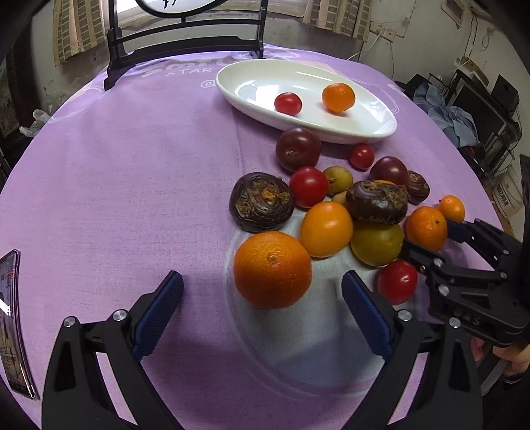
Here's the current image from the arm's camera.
- 19 mm wide hole, the smooth orange fruit located at x=273, y=275 pass or not
- nope
- Is it the white plate located at x=251, y=84 or the smooth orange fruit located at x=273, y=275 that's closer to the camera?
- the smooth orange fruit
